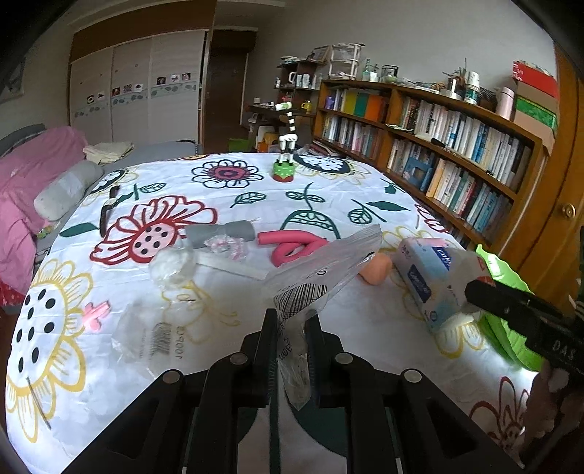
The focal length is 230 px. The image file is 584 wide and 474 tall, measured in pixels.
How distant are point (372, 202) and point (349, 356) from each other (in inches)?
15.85

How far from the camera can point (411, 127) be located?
94.0cm

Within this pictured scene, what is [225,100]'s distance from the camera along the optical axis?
3.880 metres

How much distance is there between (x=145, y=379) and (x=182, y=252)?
12.8 centimetres

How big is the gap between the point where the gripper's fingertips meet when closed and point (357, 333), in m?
0.110

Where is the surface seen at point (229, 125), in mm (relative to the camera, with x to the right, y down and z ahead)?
(-1311, -2688, 3900)

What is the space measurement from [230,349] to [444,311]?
217 mm

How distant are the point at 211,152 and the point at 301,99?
5.098 ft

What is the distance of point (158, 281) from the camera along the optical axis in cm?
19.9

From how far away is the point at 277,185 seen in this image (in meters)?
0.417

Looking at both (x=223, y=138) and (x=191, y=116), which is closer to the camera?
(x=191, y=116)

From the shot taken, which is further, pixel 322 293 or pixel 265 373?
pixel 322 293

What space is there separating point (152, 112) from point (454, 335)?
12.541 feet

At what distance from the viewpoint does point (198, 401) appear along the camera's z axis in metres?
0.063

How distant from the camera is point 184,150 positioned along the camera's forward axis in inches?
66.07

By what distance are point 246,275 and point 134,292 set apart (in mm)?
132

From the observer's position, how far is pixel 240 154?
525mm

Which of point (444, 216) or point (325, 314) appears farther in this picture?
point (444, 216)

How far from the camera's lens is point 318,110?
60.79 inches

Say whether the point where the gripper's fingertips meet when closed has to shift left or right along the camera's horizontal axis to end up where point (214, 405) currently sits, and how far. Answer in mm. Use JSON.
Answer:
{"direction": "left", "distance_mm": 23}

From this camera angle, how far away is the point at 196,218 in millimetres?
306

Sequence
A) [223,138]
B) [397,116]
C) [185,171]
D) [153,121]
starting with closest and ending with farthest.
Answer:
[185,171]
[397,116]
[153,121]
[223,138]

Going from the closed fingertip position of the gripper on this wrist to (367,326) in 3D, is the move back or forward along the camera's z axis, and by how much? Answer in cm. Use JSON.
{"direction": "forward", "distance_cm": 8.7}

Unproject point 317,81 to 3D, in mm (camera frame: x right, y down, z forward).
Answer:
(224, -1667, 1648)

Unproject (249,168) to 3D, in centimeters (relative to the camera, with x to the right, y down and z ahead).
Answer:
(-9.8, -19.7, 46.6)

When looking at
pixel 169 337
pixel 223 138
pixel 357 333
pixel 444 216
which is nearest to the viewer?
pixel 169 337

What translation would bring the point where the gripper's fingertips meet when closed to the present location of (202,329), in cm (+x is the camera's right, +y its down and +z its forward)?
(-8.4, 3.2, 5.9)
